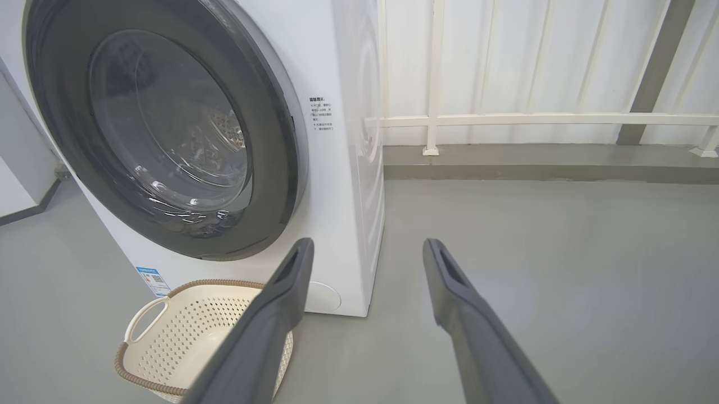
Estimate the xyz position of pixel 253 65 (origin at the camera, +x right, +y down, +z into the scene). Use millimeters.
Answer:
(-120, -153, 318)

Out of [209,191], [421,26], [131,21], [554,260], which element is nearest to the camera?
[131,21]

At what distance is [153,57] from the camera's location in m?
0.394

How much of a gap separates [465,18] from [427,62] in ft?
0.621

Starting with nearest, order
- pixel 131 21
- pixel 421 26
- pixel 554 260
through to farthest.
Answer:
pixel 131 21, pixel 554 260, pixel 421 26

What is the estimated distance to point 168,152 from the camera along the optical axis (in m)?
0.503

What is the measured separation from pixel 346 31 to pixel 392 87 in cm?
83.2

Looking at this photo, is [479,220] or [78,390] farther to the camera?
[479,220]

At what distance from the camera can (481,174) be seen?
116.0 cm

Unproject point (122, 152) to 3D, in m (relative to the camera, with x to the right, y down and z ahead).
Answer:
(-0.418, -0.082, 0.488)

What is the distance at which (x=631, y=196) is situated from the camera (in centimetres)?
95.9

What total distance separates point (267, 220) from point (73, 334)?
668 mm

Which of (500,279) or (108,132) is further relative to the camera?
(500,279)

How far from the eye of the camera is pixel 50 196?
53.11 inches

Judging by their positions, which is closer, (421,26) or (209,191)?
(209,191)

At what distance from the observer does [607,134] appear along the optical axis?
1128 mm

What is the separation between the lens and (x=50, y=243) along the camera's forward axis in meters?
1.014

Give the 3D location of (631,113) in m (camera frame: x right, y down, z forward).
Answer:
(1.012, -0.316, 0.993)

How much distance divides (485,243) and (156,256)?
0.852m

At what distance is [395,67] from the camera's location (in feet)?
3.634

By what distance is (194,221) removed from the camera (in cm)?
50.5

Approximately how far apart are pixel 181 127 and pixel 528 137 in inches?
50.42

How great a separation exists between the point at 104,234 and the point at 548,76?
178.4cm
